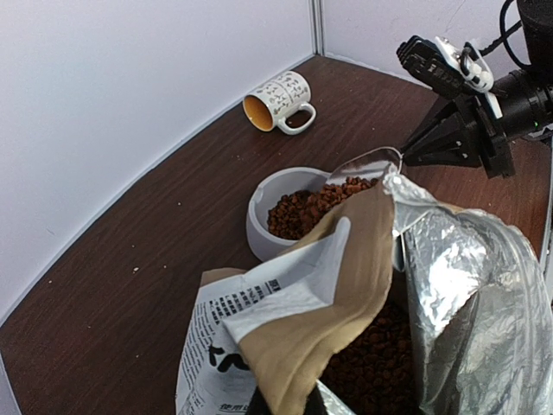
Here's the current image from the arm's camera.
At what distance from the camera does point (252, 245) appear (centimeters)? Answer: 41.0 cm.
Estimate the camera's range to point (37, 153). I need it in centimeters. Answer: 37.5 cm.
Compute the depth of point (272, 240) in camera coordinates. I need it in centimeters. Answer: 36.8 cm.
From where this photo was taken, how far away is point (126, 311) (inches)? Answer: 15.1 in.
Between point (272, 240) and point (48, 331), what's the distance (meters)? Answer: 0.434 m.
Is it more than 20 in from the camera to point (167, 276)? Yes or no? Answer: No.
